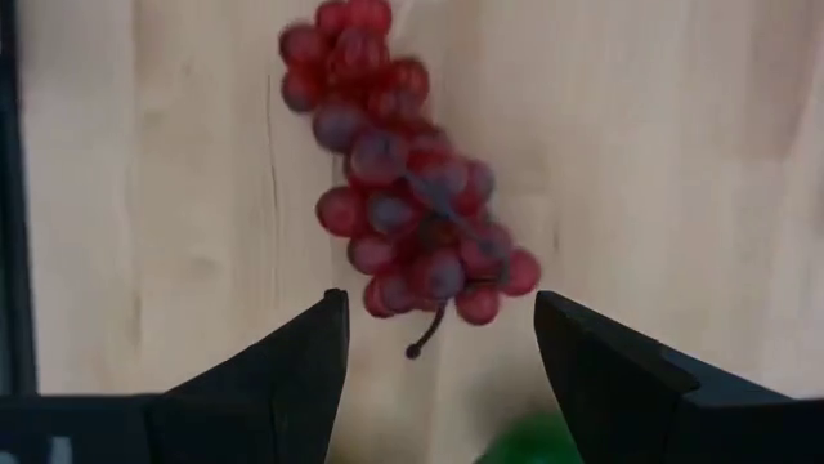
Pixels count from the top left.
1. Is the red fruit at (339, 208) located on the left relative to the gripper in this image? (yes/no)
yes
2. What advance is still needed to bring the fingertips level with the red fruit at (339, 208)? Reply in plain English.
Along where the gripper points, the separation between its tips and the red fruit at (339, 208) is 37 millimeters.
